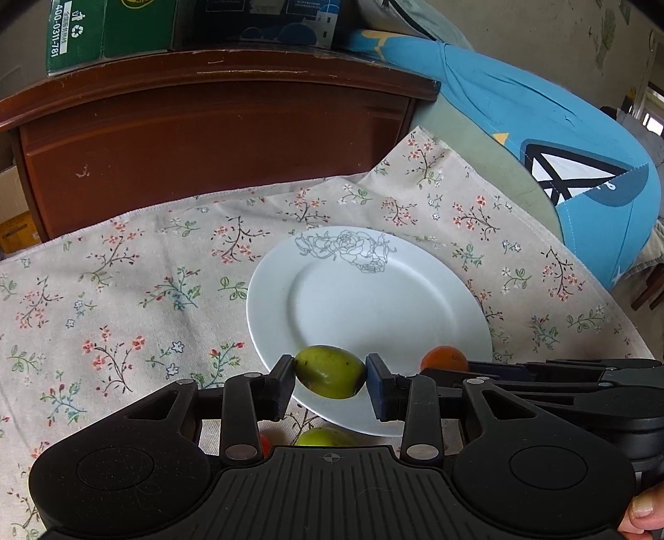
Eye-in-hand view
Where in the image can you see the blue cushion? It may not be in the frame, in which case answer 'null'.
(560, 137)
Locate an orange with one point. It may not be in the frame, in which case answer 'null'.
(444, 359)
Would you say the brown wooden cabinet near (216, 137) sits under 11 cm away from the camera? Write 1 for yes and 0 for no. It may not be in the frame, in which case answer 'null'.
0
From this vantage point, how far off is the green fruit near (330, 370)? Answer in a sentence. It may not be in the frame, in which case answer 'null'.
The green fruit near (330, 370) sits about 13.6 cm away.
